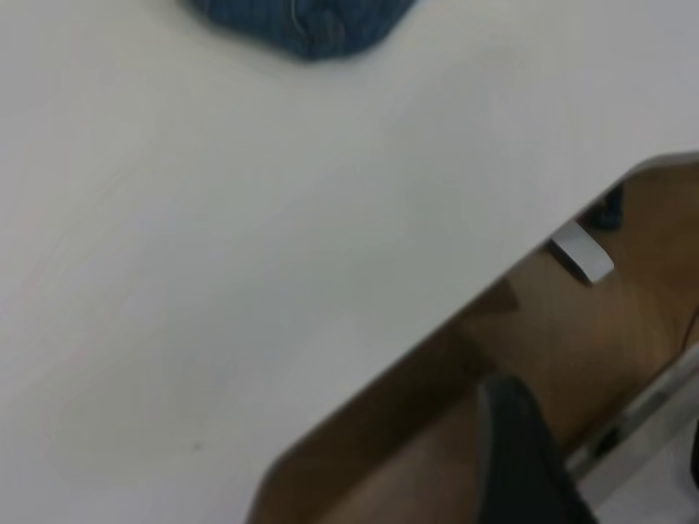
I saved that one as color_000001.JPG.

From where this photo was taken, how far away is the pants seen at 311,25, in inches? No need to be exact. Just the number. 20
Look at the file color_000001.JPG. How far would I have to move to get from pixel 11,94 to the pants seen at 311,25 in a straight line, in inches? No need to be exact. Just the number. 9
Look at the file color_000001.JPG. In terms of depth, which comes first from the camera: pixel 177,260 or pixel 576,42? pixel 177,260
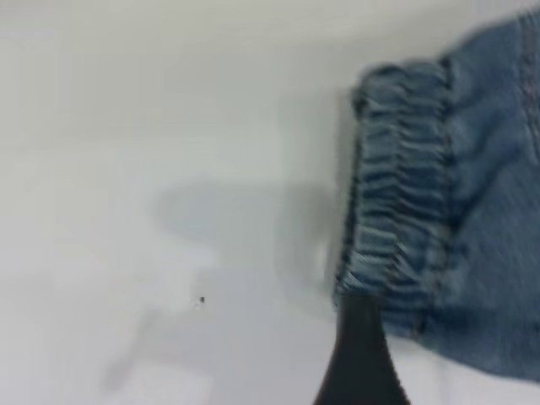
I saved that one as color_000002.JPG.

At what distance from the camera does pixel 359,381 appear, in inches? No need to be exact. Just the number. 3
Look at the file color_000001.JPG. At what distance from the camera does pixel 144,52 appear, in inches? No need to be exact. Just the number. 21
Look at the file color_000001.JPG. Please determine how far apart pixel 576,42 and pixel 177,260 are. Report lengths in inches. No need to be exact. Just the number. 14
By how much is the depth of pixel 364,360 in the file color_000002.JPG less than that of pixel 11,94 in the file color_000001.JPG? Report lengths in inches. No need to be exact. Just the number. 16
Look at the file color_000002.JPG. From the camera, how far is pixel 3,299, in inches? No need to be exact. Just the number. 11
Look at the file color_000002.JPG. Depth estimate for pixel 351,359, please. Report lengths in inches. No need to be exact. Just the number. 4
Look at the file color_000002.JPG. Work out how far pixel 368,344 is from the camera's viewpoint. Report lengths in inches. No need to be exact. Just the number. 4
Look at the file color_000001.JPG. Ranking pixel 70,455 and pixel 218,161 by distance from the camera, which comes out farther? pixel 218,161
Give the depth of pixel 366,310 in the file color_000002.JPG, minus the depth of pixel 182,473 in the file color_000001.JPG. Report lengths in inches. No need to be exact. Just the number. -11
